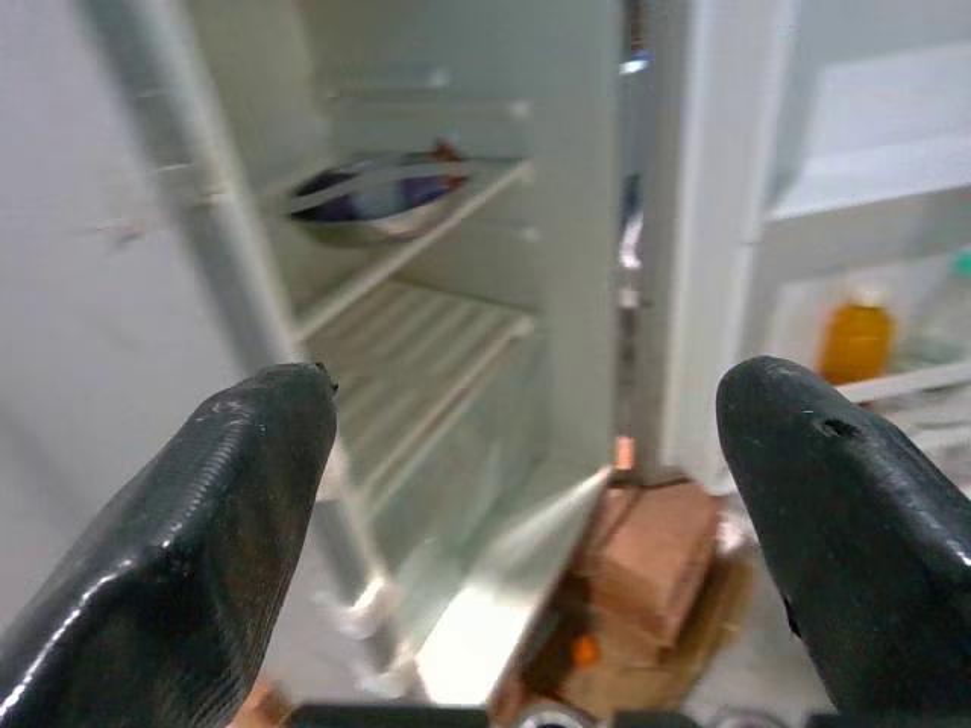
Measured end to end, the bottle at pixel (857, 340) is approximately 10.7 centimeters.
